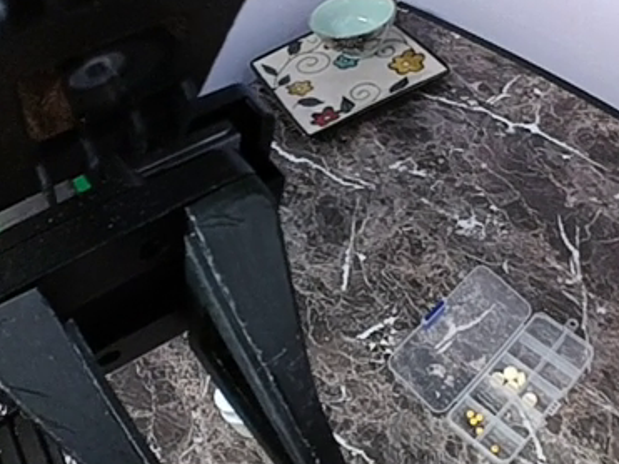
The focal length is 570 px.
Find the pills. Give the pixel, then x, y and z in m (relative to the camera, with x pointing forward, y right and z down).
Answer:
[509, 378], at (0.450, 0.168, 0.122)

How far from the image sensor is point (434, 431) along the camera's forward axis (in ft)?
1.45

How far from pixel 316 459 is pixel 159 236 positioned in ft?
0.19

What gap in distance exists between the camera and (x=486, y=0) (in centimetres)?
71.8

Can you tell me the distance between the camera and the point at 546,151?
59.7 cm

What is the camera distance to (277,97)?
73.7cm

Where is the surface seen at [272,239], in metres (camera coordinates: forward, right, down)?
(0.122, -0.008, 0.002)

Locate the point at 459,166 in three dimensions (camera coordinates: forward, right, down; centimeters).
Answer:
(61.4, 16.5, -7.2)

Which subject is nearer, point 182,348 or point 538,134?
point 182,348

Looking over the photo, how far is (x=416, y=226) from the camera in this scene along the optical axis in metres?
0.58

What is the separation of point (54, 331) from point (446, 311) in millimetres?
444

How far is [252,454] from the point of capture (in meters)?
0.46

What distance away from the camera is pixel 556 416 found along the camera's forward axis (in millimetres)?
424

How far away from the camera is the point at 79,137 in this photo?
7.2cm

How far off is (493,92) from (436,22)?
18.9 cm

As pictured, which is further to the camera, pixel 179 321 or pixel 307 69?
pixel 307 69

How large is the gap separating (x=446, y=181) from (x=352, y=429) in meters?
0.28

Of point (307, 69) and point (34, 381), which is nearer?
point (34, 381)
